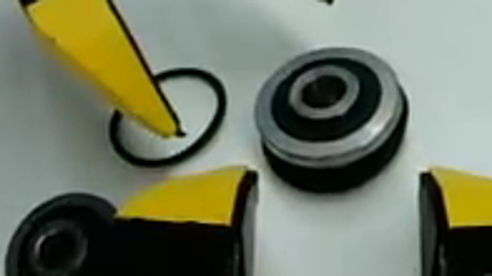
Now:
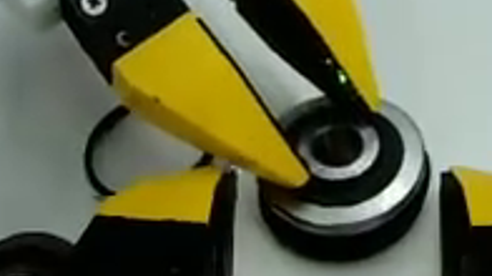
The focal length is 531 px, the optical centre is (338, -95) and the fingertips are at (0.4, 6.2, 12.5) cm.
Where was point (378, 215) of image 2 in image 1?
[358, 148]
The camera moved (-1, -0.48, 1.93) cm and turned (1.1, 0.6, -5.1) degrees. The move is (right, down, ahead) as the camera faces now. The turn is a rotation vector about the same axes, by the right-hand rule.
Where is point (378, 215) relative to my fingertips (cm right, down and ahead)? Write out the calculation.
Match in image 1: (358, 148)
Lens distortion: too large to triangulate
Estimated depth ≈ 10.3 cm
Right of the camera ≈ 0.9 cm
Down from the camera ≈ 6.9 cm
Offset = (right, down, depth) - fingertips = (0.9, 6.9, 10.3) - (0.4, 6.2, 12.5) = (0.5, 0.7, -2.2) cm
Between the fingers? yes
